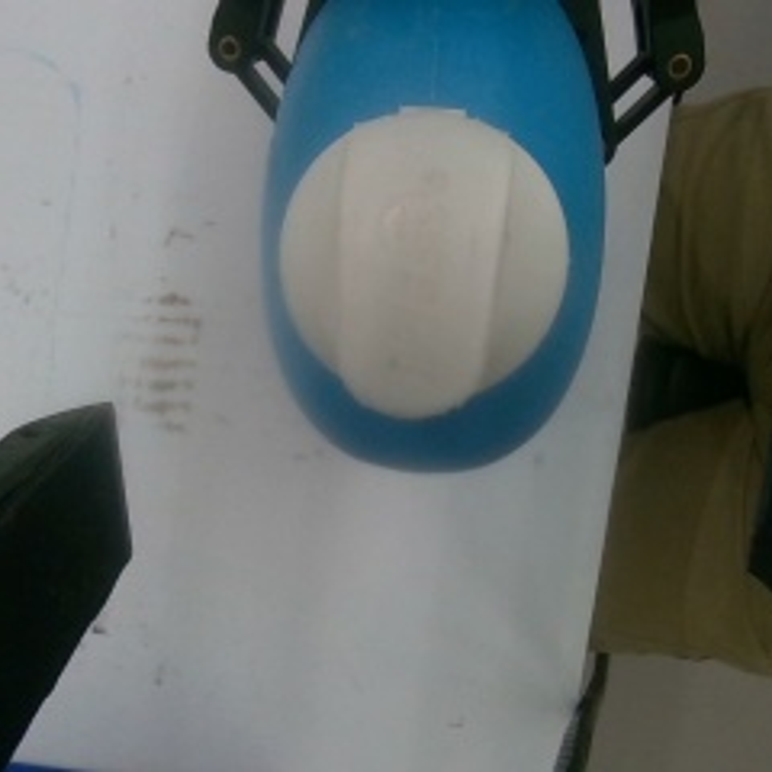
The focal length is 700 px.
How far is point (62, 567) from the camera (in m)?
0.078
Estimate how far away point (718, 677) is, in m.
1.041
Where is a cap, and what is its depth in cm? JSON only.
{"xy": [426, 265], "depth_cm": 7.4}
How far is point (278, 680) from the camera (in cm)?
37.3
